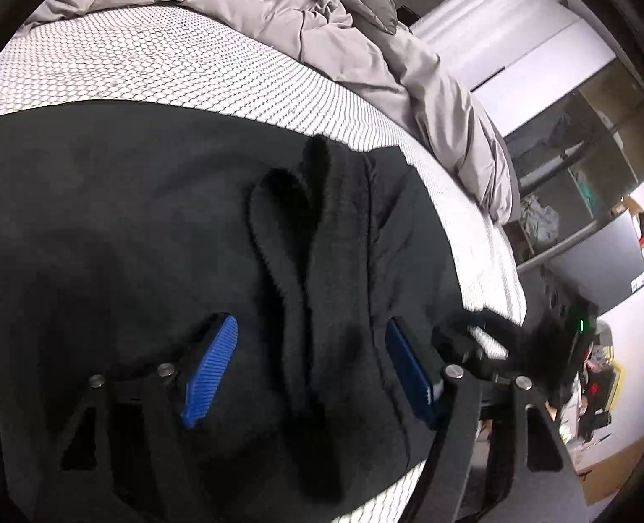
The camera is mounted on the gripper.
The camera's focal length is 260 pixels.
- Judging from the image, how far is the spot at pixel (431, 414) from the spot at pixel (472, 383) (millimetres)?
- 17 mm.
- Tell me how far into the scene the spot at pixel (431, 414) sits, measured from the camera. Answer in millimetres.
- 67 mm.
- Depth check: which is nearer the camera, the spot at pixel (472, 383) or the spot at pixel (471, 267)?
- The spot at pixel (472, 383).
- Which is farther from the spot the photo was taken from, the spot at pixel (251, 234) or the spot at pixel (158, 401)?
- The spot at pixel (251, 234).
